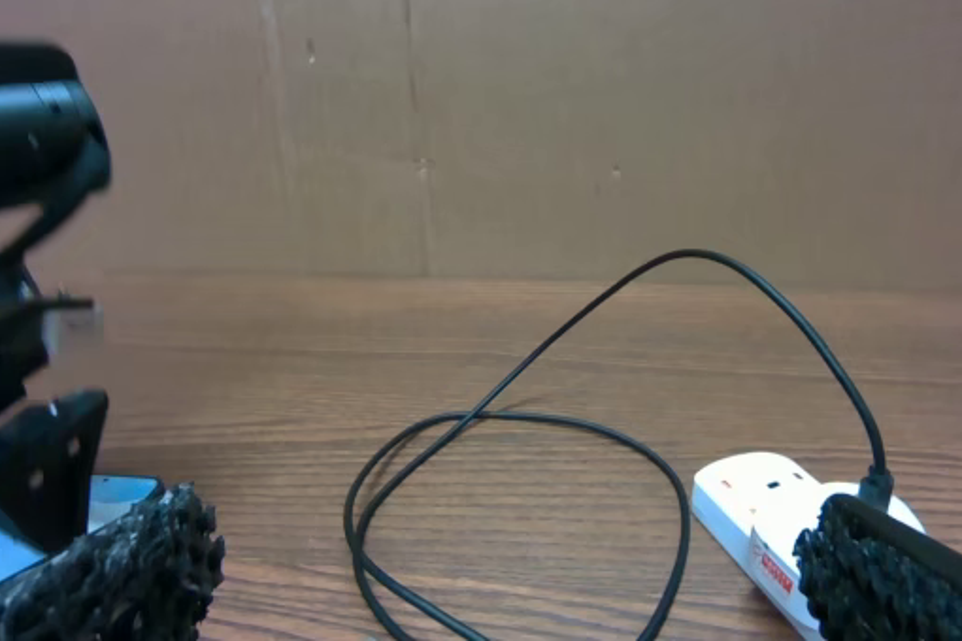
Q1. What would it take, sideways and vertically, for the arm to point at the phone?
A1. 27.1 cm left, then 18.2 cm down

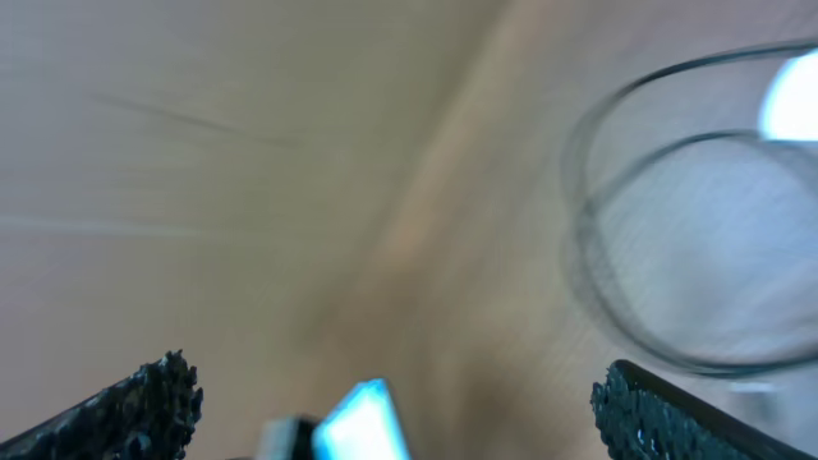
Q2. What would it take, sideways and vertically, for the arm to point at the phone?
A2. 3.5 cm left, then 20.3 cm down

